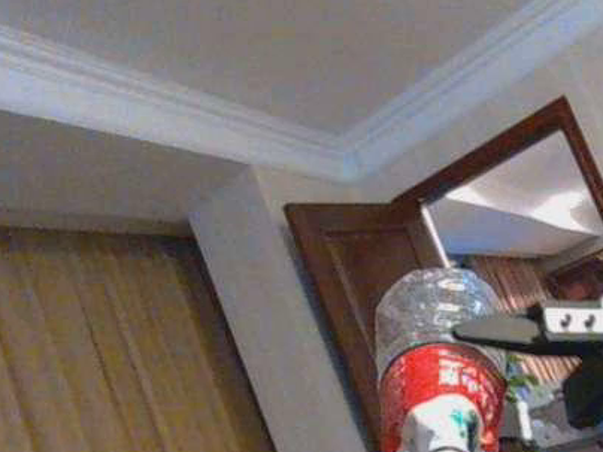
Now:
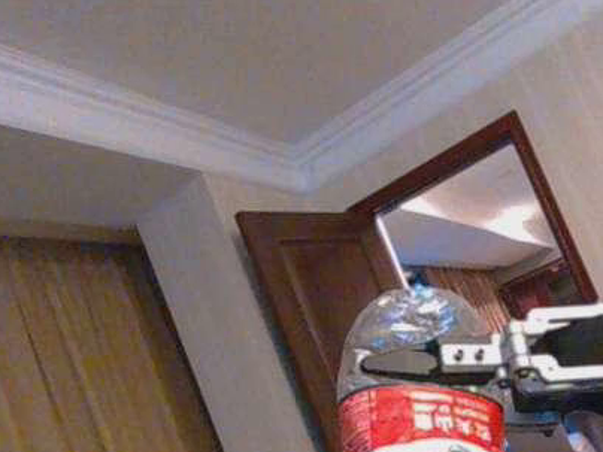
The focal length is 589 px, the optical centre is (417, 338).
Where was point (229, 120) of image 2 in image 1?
[277, 112]
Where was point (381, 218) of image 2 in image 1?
[427, 208]
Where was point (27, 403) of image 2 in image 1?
[87, 391]
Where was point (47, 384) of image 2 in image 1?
[105, 372]
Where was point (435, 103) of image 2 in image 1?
[482, 91]
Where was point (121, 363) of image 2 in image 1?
[174, 352]
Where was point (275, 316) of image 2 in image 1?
[323, 308]
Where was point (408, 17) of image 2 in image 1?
[456, 3]
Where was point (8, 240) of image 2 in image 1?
[68, 234]
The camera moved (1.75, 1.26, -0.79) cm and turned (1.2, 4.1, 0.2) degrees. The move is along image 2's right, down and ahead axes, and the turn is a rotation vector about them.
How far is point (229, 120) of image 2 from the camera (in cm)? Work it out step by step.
Same point in image 1: (277, 112)
Lens distortion: small
With the camera's turn undone = (277, 112) rotated by (-1.2, -4.1, -0.2) degrees = (232, 122)
Parallax in x = 232 - 229 = 3 px, too small to triangulate
Estimated depth ~ 240.3 cm
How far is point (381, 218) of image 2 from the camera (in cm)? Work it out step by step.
Same point in image 1: (427, 208)
Lens distortion: small
With the camera's turn undone = (427, 208) rotated by (-1.2, -4.1, -0.2) degrees = (384, 221)
Parallax in x = 384 - 381 = 3 px, too small to triangulate
Estimated depth ~ 279.7 cm
